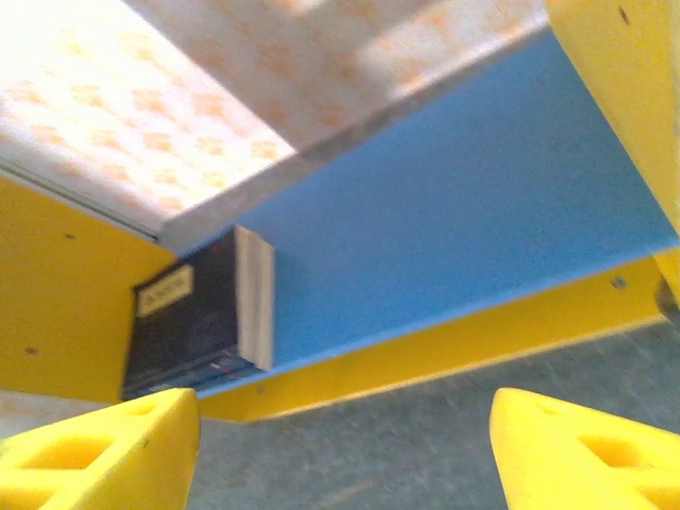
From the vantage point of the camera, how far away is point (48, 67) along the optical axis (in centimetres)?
60.0

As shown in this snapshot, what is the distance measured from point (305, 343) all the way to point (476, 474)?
191mm

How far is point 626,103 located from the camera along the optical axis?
208 mm

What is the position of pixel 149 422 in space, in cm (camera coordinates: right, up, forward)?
(-3.5, -3.0, 7.3)

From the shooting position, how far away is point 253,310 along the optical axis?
37.0cm

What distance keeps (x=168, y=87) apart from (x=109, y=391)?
444 millimetres

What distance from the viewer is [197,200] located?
34.65 inches

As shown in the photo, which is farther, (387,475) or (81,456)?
(387,475)

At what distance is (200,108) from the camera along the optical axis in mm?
663

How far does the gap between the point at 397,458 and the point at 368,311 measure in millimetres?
185

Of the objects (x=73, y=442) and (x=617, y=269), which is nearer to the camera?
(x=73, y=442)

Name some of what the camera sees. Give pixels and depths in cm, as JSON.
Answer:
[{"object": "small yellow tag", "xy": [165, 289], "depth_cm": 44.6}, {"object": "low book", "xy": [186, 340], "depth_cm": 39.0}, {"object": "blue board", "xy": [457, 213], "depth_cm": 31.1}]

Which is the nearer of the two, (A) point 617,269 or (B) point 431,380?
(A) point 617,269

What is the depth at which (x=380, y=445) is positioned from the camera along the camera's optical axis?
0.427 m

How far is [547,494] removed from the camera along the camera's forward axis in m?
0.070

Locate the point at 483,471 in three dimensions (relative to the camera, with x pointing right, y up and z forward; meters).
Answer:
(0.122, -0.192, 0.361)

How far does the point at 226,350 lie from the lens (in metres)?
0.348

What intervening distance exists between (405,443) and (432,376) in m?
0.071
